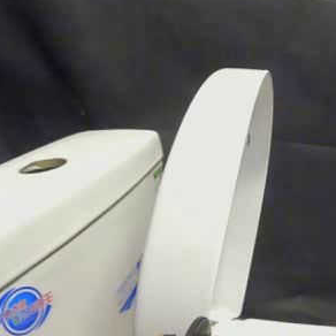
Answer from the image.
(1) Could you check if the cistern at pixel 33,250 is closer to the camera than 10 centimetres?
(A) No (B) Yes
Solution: A
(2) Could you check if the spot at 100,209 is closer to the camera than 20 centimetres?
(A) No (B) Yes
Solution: A
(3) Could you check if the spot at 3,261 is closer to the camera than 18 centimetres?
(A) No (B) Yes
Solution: A
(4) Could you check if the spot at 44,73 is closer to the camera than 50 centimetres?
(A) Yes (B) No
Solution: B
